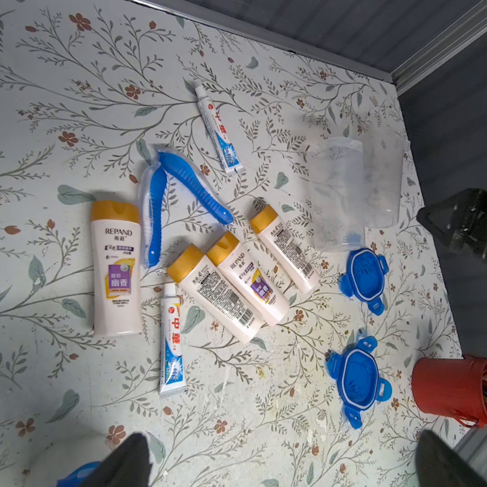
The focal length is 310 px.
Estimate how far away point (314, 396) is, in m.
0.418
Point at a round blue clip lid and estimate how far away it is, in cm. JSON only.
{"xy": [366, 266], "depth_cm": 52.0}
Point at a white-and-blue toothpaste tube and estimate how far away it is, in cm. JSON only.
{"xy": [173, 383], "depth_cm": 30.9}
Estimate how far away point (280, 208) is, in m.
0.438
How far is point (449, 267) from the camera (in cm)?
70.5
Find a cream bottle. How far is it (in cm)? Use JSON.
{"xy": [228, 255], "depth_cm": 35.1}
